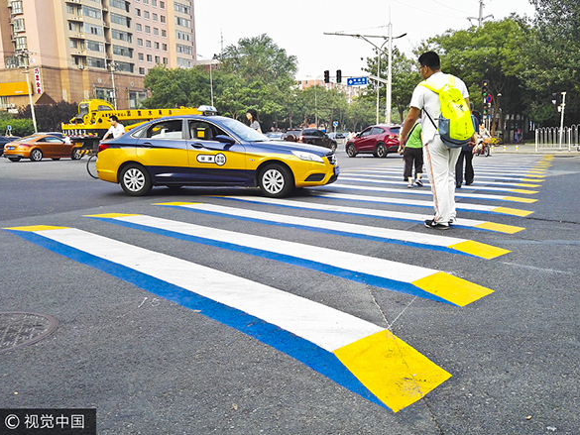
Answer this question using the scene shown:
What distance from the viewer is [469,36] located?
44740 millimetres

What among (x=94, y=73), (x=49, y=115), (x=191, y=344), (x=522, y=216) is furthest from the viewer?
(x=94, y=73)

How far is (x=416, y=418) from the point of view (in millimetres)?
2484

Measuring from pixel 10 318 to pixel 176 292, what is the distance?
3.97 ft

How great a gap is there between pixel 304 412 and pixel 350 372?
1.65 feet

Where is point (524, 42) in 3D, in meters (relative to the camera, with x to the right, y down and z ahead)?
(16.23, -12.12, 36.24)

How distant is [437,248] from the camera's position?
582 cm

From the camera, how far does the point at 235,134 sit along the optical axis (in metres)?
10.4

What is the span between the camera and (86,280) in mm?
4692

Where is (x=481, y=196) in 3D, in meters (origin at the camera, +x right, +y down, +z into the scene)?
(3.70, -0.40, 10.15)

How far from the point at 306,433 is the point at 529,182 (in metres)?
12.0

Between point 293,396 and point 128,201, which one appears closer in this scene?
point 293,396

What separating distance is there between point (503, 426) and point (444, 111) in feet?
15.5

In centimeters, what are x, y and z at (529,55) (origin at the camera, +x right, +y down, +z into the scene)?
(1591, -1072, 3480)

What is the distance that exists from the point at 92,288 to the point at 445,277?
3.08 m

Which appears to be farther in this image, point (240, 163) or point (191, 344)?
point (240, 163)

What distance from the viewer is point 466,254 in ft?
18.2

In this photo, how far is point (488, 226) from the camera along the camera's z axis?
7062 millimetres

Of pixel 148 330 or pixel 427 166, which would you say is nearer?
pixel 148 330

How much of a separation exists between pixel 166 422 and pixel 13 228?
5857 millimetres

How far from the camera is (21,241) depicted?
635cm

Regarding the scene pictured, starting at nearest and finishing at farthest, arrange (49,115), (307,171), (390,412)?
(390,412)
(307,171)
(49,115)

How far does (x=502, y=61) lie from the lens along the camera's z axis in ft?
138
